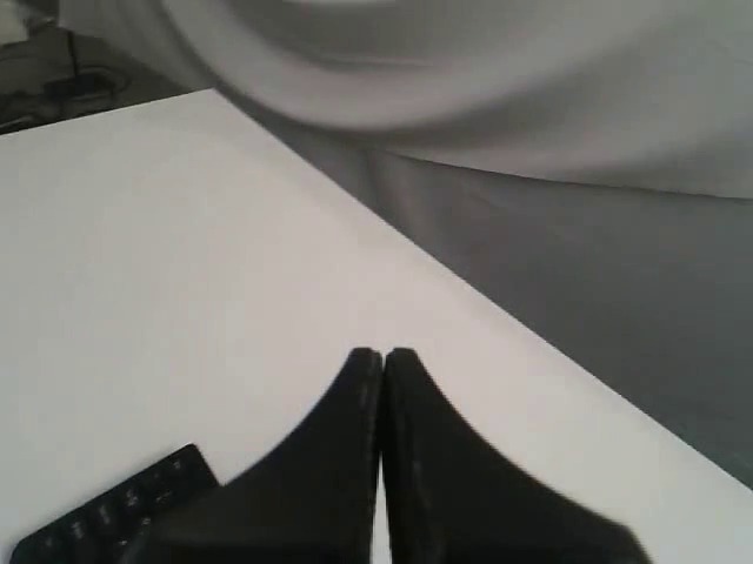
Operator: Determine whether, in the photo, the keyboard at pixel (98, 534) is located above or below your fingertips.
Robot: below
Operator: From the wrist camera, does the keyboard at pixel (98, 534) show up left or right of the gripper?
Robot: left
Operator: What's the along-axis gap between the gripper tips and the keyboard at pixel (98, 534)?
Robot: about 22.4cm
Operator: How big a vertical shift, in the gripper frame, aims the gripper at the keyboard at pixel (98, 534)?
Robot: 25.7cm down
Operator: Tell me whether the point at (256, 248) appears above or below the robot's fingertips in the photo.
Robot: above
